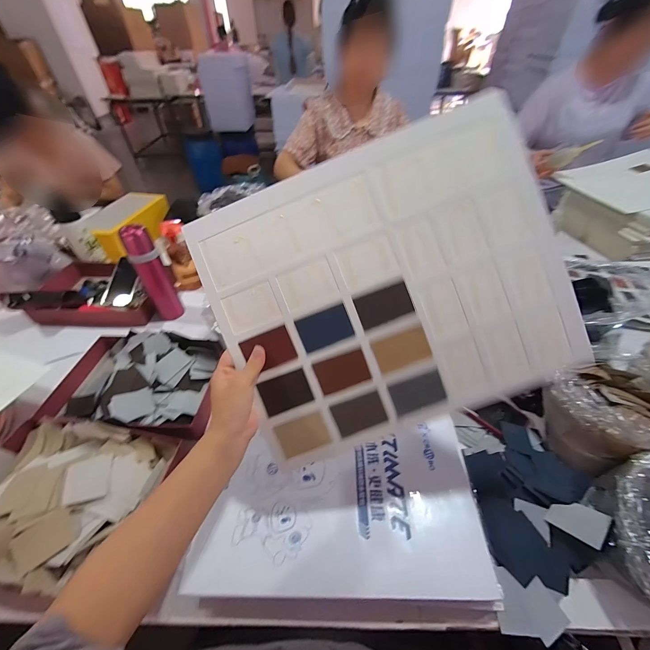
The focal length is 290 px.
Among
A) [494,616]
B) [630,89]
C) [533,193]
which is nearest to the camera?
[533,193]

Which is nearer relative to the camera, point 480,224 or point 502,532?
point 480,224

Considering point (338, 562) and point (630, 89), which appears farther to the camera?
point (630, 89)

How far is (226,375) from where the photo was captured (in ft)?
1.225

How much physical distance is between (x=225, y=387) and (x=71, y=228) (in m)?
0.824

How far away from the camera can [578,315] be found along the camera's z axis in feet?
1.168

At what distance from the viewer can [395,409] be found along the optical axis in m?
0.378

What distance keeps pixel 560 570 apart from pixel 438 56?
2.444 m

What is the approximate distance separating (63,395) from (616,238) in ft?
5.298

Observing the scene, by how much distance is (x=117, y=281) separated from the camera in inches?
34.05

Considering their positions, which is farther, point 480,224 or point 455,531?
point 455,531

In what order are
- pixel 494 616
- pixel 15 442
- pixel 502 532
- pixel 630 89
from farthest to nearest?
pixel 630 89, pixel 15 442, pixel 502 532, pixel 494 616

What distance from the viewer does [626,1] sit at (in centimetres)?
103.9

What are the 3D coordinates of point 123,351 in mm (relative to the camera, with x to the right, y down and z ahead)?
(-451, 60, 670)

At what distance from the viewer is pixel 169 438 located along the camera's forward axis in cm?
51.2

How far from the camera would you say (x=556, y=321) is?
359 millimetres

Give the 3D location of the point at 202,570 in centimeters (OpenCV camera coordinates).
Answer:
(-16.2, 32.6, 39.5)

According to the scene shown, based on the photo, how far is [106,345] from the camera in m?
0.682

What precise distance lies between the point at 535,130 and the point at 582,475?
1.528m

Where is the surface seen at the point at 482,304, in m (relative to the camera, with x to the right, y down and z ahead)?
(0.195, -0.025, 0.358)

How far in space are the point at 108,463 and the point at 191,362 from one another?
0.716ft

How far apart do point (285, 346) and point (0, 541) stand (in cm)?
46.8

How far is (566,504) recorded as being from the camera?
440 millimetres
